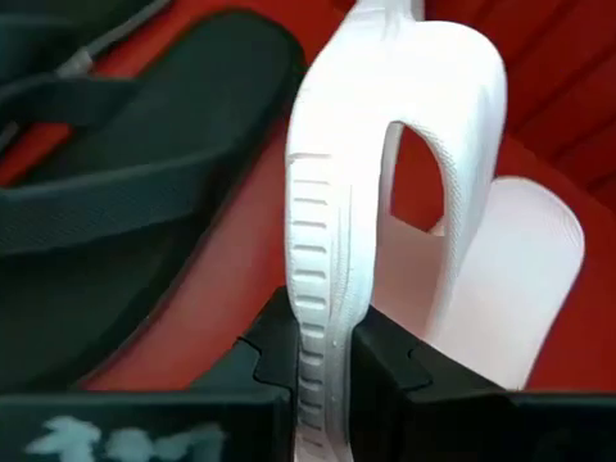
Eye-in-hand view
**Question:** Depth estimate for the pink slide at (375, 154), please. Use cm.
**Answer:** 8.5 cm

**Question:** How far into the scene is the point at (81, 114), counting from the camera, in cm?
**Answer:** 21.7 cm

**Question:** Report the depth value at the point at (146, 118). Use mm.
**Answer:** 228 mm

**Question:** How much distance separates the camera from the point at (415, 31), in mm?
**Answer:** 105 mm

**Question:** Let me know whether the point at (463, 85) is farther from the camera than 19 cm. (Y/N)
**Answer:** N

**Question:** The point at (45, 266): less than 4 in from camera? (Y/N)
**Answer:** N

